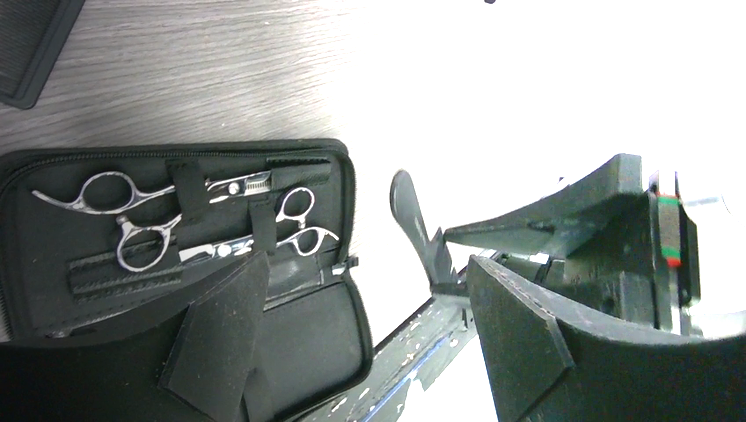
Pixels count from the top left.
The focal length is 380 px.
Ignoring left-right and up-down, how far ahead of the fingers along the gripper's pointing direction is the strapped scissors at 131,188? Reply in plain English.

Roughly 6.1 cm ahead of the tips.

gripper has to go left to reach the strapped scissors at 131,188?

Yes

